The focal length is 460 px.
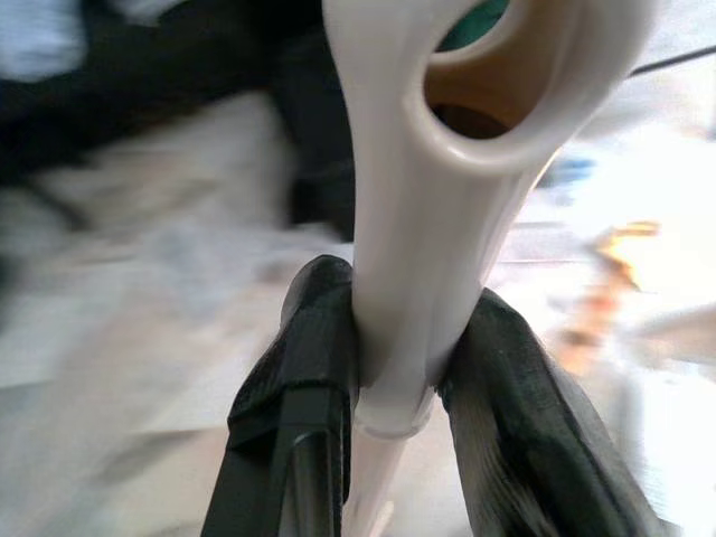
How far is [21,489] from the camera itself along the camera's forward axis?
33.83 inches

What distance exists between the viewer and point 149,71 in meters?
0.90

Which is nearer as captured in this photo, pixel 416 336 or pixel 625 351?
pixel 416 336

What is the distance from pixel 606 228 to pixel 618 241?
4.0 centimetres

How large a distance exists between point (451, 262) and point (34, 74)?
1.02 m

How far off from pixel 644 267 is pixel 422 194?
917 millimetres

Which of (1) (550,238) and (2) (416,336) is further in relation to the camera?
(1) (550,238)

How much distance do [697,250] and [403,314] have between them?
97.8 centimetres

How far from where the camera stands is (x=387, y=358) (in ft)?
0.27

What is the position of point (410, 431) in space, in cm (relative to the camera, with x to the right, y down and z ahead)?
(1.0, 3.7, 10.3)

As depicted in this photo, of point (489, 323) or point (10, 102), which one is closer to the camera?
point (489, 323)

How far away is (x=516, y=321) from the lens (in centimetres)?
7.6

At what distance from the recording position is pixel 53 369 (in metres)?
0.98

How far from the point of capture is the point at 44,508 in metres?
0.83

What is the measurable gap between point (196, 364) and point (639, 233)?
2.950ft

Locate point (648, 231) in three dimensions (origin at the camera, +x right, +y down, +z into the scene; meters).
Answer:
(0.539, -0.070, 0.851)

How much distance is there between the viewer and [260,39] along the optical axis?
90.7cm

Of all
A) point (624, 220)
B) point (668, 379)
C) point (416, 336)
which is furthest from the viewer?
point (624, 220)

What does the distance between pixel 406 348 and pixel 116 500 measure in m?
0.96

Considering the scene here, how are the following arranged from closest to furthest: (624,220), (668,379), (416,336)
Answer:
(416,336), (668,379), (624,220)

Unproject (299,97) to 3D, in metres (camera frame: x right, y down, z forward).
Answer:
(-0.132, -0.346, 0.914)

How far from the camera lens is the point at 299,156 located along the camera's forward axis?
32.37 inches

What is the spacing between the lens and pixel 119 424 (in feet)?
2.88
